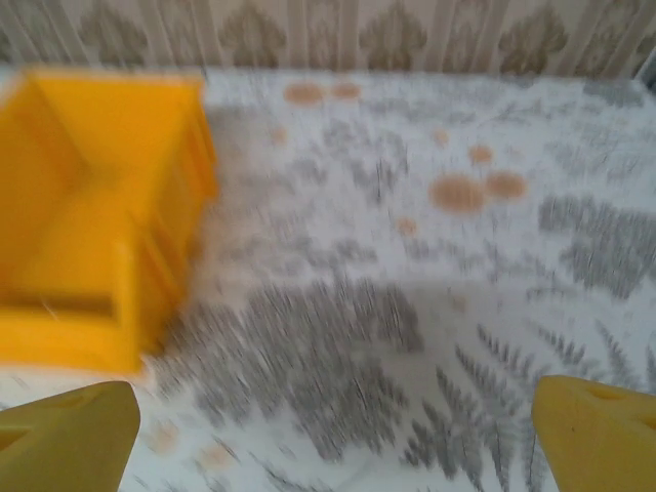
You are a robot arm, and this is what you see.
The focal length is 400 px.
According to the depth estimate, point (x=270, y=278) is 25.7 centimetres from the camera.
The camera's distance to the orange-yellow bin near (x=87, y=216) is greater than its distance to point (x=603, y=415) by 21.2 centimetres.
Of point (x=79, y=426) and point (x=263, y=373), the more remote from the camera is point (x=263, y=373).
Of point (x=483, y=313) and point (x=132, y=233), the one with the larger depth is point (x=483, y=313).
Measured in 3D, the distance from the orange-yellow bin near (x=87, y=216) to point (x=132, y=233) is 12.6 centimetres.
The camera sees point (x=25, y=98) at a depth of 25.1 centimetres.
